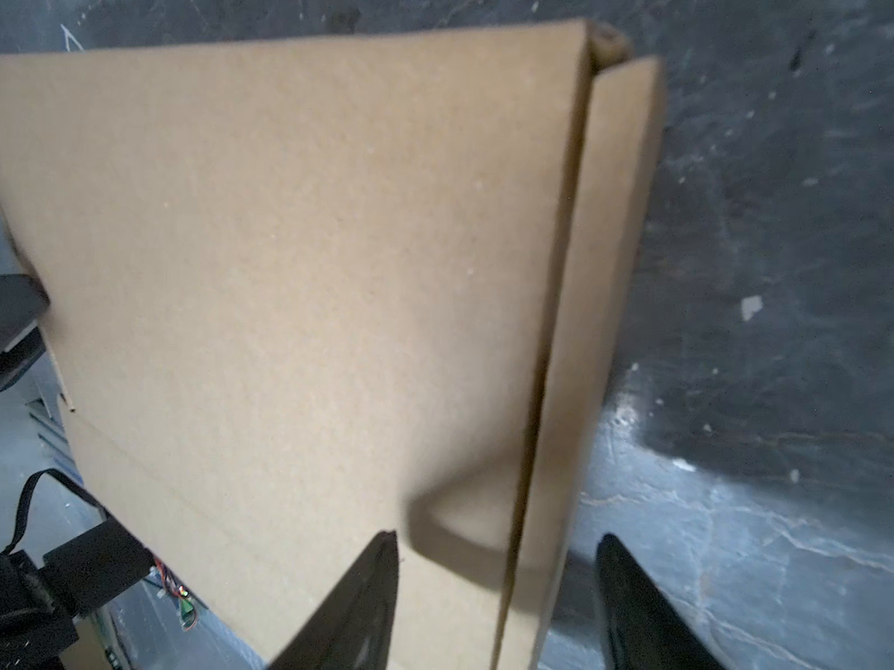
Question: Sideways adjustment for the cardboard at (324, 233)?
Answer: Roughly 3.9 cm to the left.

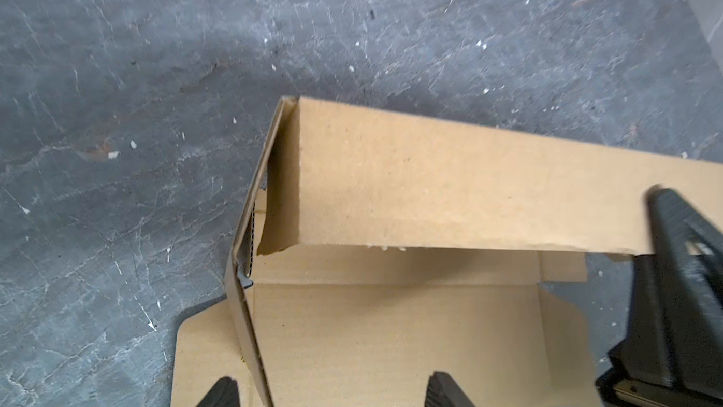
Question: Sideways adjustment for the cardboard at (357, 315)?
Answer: Roughly 1.8 cm to the right.

